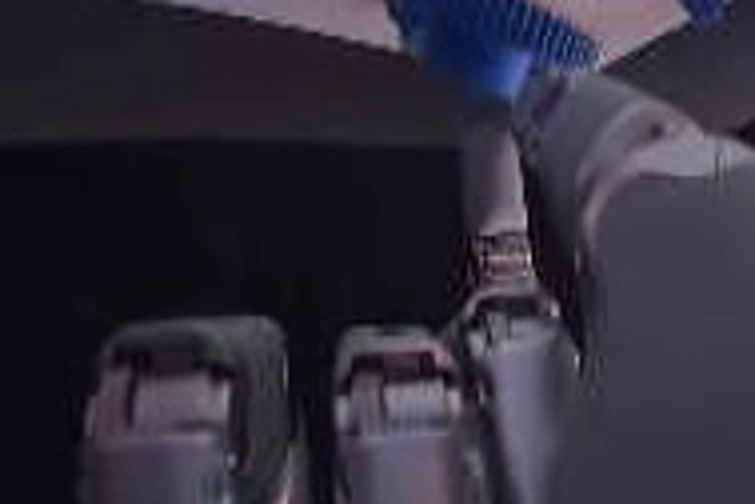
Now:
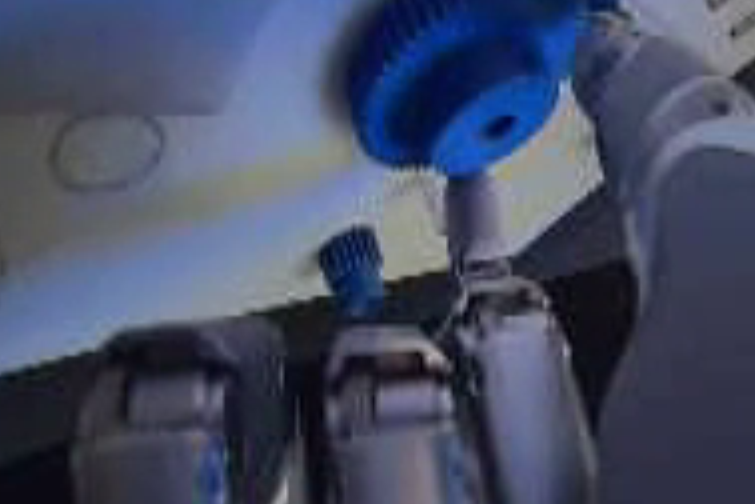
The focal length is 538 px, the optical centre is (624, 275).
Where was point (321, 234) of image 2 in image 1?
out of view
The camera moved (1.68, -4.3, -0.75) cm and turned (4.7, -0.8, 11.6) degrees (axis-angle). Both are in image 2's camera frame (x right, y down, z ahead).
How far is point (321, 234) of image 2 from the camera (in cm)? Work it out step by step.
Same point in image 1: out of view, so can't triangulate
Estimated depth ~ 16.4 cm
